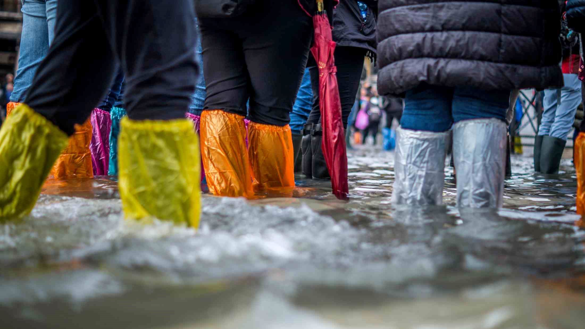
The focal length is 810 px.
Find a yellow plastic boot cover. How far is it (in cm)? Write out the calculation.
Pixel: (159, 171)
Edge pixels: (147, 120), (172, 221)
Span in pixels = sqrt((172 - 147)**2 + (221 - 120)**2) = 104 px
Physical span ~ 30.1 cm
Distance = focal length * physical span / span in pixels = 810 * 30.1 / 104 = 234.4 cm
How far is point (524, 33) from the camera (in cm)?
283.4
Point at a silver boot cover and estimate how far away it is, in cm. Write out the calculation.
Pixel: (480, 162)
Edge pixels: (480, 118), (480, 207)
Span in pixels = 207 - 118 = 89 px
Physical span ~ 31.0 cm
Distance = focal length * physical span / span in pixels = 810 * 31.0 / 89 = 282.1 cm
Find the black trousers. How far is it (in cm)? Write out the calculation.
Pixel: (344, 80)
Edge pixels: (318, 122), (355, 47)
Span in pixels = sqrt((355 - 318)**2 + (122 - 47)**2) = 84 px
Physical span ~ 43.9 cm
Distance = focal length * physical span / span in pixels = 810 * 43.9 / 84 = 423.3 cm
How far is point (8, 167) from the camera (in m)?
2.550
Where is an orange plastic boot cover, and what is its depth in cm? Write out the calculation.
Pixel: (225, 154)
Edge pixels: (216, 110), (234, 195)
Span in pixels = sqrt((234 - 216)**2 + (195 - 110)**2) = 87 px
Physical span ~ 34.8 cm
Distance = focal length * physical span / span in pixels = 810 * 34.8 / 87 = 324.0 cm
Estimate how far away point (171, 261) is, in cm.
212.6
